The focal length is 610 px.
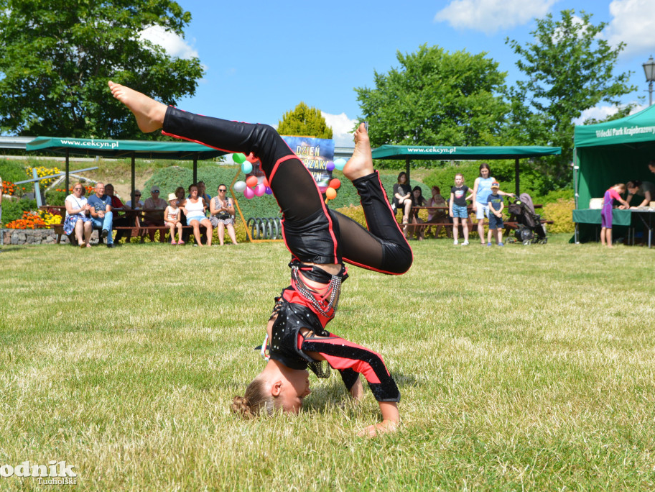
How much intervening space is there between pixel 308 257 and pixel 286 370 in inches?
24.2

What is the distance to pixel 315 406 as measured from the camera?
3591 mm

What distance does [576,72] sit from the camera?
2726 centimetres

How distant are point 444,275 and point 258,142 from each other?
652 cm

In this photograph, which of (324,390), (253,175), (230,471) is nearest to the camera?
(230,471)

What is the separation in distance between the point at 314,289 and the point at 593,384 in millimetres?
1898

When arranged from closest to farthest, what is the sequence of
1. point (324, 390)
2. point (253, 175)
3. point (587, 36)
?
point (324, 390), point (253, 175), point (587, 36)

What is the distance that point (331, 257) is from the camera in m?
3.31

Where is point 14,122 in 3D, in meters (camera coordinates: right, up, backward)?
(-19.20, 7.56, -36.88)

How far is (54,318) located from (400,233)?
3916 millimetres

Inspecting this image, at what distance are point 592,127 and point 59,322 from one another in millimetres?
14743

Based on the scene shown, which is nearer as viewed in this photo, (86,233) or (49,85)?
(86,233)

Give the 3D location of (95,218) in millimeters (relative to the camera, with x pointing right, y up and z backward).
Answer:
(-5962, 709, -15454)

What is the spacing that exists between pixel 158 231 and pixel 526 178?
1900 centimetres

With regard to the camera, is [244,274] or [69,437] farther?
[244,274]

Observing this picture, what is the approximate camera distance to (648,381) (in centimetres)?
381

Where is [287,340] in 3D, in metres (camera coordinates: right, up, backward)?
(-0.20, -0.47, -3.05)

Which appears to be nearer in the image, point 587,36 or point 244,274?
point 244,274

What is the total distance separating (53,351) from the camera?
463 centimetres

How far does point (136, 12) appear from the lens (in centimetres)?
3856

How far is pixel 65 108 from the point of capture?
38.2m

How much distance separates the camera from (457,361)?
436cm

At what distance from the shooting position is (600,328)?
546 centimetres
